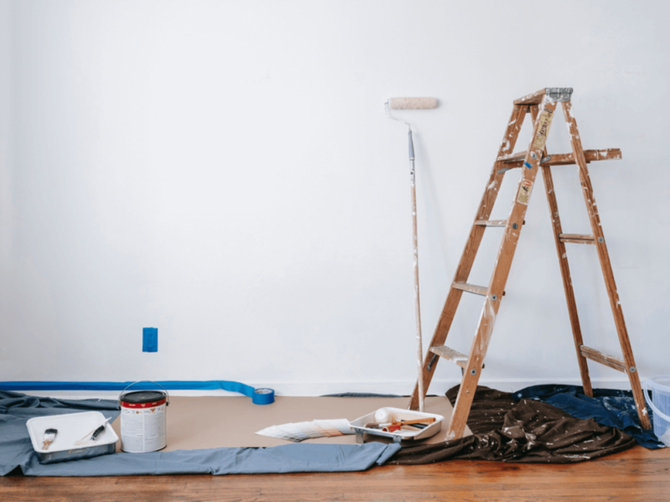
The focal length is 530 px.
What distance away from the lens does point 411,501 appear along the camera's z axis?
1623mm

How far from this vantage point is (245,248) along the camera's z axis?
8.94 ft

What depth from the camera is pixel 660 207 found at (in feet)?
8.77

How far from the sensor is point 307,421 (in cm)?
233

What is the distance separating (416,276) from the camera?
245 centimetres

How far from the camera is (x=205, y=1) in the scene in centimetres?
269

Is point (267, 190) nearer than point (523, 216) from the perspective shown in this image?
No

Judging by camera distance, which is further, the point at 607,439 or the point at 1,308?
the point at 1,308

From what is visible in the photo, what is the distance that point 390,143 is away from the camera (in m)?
2.68

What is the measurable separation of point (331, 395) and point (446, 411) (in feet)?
1.97

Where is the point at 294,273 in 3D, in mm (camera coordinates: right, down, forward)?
(-205, 116, 2722)

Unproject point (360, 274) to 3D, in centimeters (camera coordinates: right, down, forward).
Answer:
(13, 12, 271)

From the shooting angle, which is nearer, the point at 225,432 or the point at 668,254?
the point at 225,432

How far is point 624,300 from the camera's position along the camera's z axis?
2697mm

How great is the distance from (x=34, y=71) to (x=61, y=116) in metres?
0.26

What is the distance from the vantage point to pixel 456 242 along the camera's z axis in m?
2.70

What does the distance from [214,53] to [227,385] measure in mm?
1678

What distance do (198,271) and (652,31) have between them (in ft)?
8.55

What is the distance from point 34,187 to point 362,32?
1827 millimetres

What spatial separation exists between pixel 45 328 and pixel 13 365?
0.82 feet

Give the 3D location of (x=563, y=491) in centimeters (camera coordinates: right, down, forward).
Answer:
(73, 77, 168)
